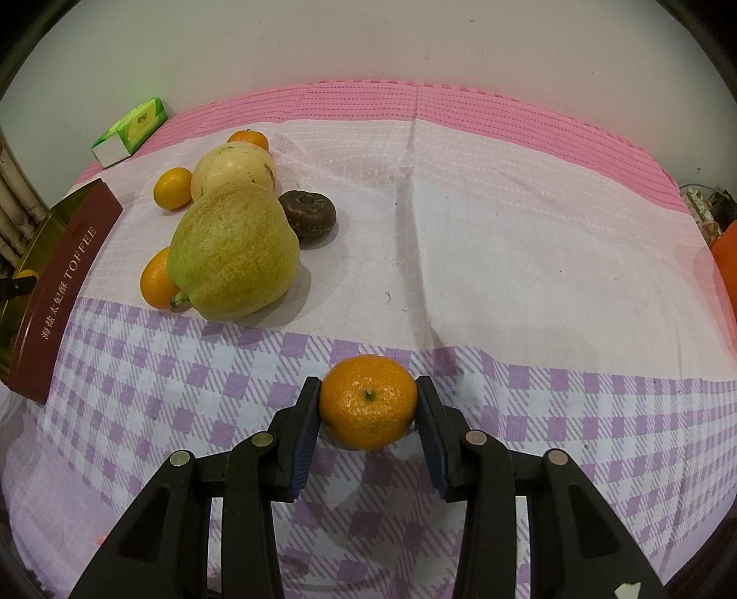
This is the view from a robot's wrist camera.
[request] Estimate depth: the green pear @ (233, 251). I need it in inches.
[reply] 3.9 in
[request] Work out how far the spot at (299, 438) is from the camera's viewpoint. I need it in inches.
[reply] 3.1 in
[request] depth of the yellow pear @ (233, 168)
I need it in inches.
[reply] 5.8 in
[request] What's the distance between the spot at (299, 438) and the dark brown fruit @ (307, 213) in inches?
[reply] 4.6 in
[request] How far back is the spot at (416, 196) relative to the spot at (290, 273), as seen by the camera in inches?
[reply] 1.4 in
